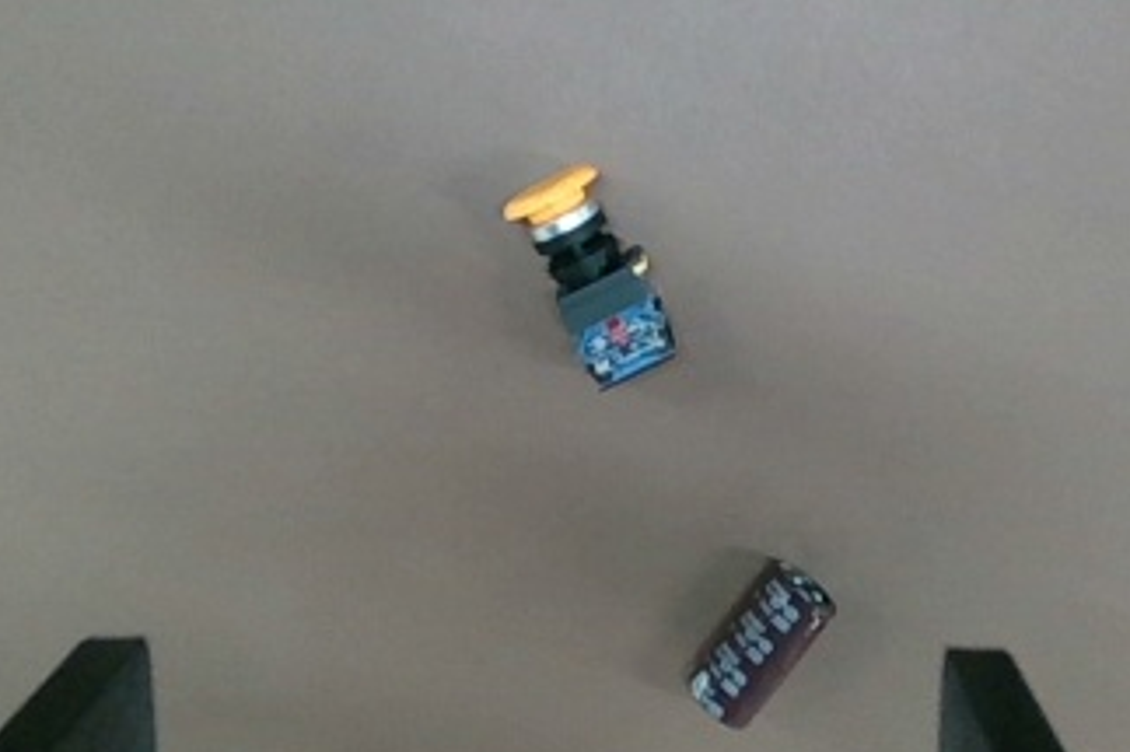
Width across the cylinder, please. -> Around 0.03m across.
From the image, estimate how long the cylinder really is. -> Approximately 0.07m.
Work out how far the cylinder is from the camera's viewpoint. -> It's about 0.52m away.
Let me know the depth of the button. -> Close to 0.51m.
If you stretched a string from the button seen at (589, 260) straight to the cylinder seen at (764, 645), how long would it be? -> approx 0.16m
